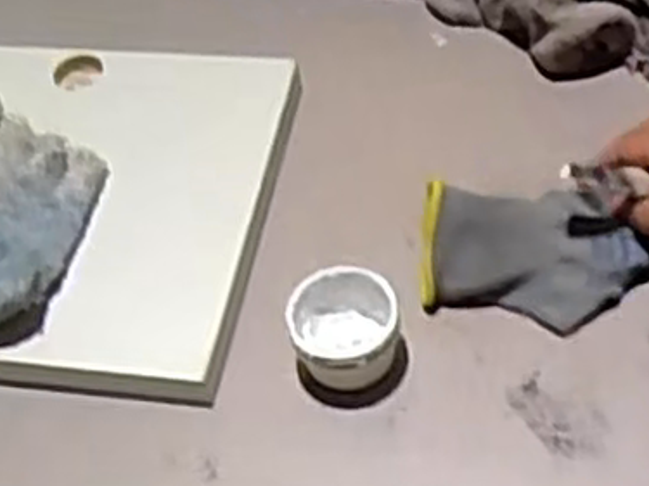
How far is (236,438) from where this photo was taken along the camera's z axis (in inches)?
24.97

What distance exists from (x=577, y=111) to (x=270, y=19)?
21.9cm

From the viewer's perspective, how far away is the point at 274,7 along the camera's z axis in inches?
32.64

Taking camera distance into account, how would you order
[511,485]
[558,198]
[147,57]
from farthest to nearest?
[147,57], [558,198], [511,485]

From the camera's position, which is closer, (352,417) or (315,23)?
(352,417)

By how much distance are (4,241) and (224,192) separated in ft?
0.45

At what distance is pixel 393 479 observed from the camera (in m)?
0.61

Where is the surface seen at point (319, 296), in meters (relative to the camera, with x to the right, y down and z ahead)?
(-0.003, 0.029, 0.654)

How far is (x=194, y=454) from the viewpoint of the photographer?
63.0 centimetres

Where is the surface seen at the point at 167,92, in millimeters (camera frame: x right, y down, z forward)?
(-102, -97, 768)

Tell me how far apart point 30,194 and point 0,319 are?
84 mm

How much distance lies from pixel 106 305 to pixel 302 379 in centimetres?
12.0

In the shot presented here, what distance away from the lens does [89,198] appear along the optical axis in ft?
2.31

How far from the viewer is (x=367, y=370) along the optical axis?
24.38 inches

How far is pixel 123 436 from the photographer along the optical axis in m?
0.64

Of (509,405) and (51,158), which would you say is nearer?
(509,405)

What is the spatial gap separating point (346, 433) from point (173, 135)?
23.3 cm

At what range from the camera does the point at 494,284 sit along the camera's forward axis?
2.161ft

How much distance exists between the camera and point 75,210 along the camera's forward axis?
697 millimetres

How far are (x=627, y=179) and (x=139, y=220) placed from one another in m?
0.28

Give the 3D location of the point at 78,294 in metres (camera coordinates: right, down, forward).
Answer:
(-0.139, 0.029, 0.673)

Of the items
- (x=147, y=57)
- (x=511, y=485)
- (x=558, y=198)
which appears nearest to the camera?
(x=511, y=485)
